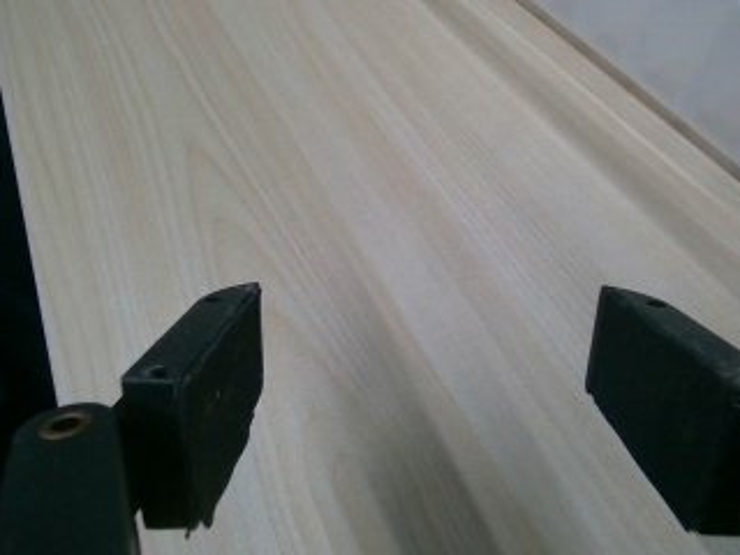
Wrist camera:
- How far off is the spot at x=142, y=241 from whoever took this picture (cm)?
= 18.1
- I want to know how far the spot at x=93, y=317 is from the camera. Use cm.
= 16.9
- Need the farther of the spot at x=491, y=523 and the spot at x=718, y=223 from the camera.
= spot at x=718, y=223
- Tell me how far into the scene the spot at x=576, y=237 sits, measured from the camera. Use cm.
= 15.5
- Along the viewing direction, how far away is the spot at x=195, y=278 (cm)?
= 17.0
